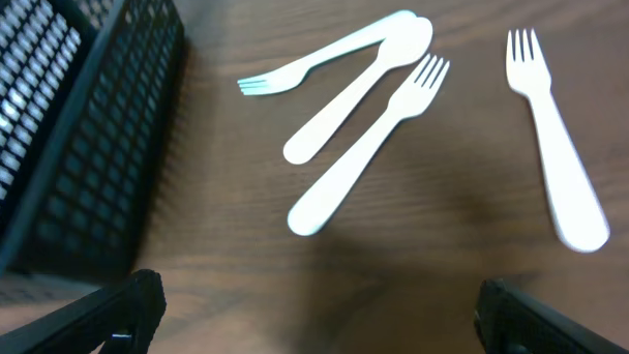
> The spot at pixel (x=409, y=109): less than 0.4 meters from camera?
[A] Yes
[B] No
[A]
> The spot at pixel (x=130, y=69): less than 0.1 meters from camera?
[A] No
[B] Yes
[A]
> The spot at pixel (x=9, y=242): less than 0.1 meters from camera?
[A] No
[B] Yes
[A]
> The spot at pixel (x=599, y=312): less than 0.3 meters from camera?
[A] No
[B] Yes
[B]
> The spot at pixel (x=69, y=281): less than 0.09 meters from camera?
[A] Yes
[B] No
[B]
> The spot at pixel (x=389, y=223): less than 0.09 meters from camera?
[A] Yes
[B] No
[B]
